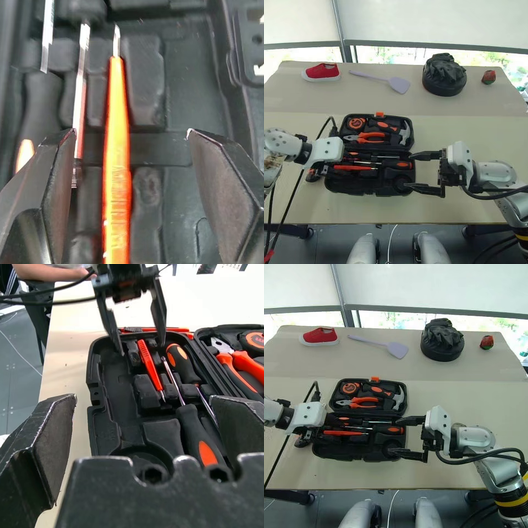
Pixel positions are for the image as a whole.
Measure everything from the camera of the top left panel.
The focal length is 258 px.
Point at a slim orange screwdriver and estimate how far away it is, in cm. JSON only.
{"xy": [117, 182], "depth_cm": 11.4}
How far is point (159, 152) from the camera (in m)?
0.131
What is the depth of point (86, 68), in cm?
13.7
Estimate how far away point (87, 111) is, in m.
0.134
